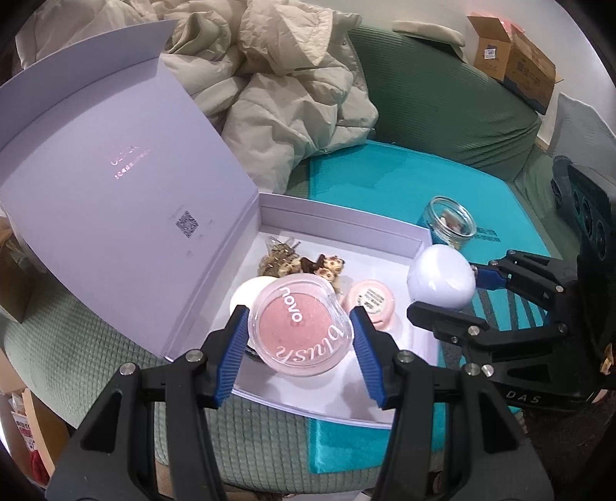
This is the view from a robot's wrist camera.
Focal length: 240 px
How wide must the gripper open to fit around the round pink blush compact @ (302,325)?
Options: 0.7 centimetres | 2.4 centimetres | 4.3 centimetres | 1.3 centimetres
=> 4.3 centimetres
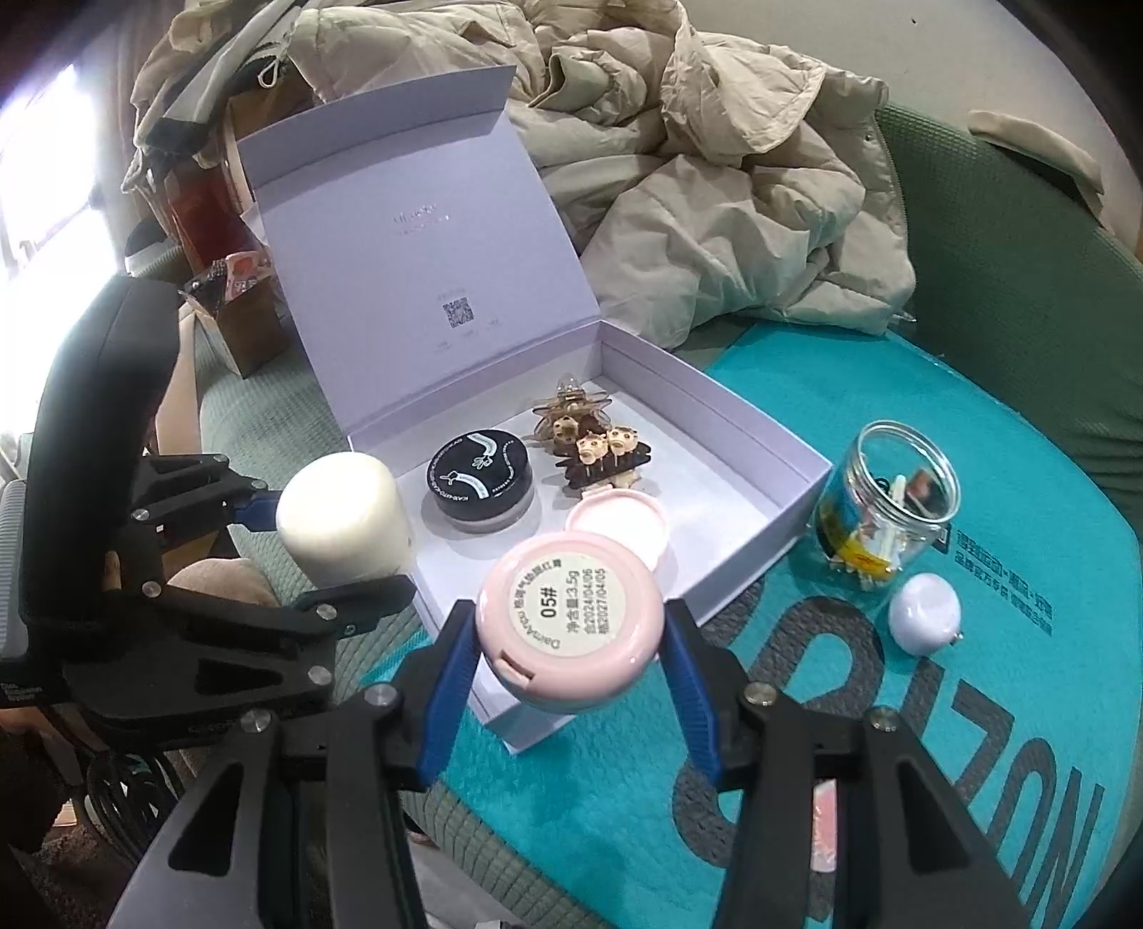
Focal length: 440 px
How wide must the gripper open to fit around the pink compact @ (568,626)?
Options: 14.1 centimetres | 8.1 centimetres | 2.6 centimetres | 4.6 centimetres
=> 4.6 centimetres
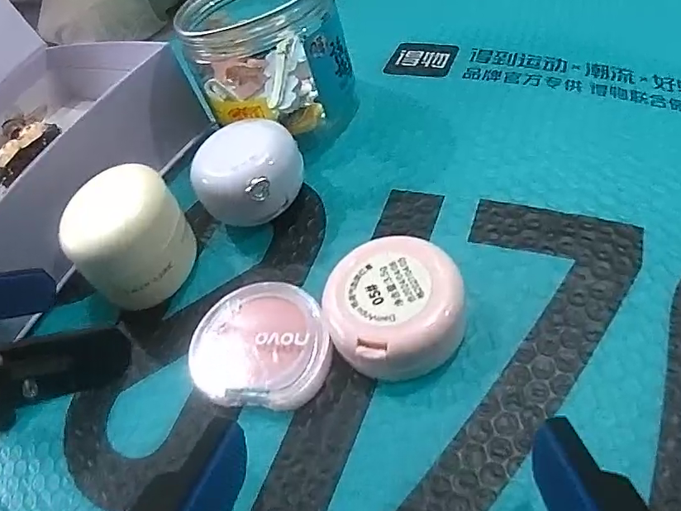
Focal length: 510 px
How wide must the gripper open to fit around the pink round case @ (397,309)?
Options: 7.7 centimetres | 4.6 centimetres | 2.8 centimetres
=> 4.6 centimetres
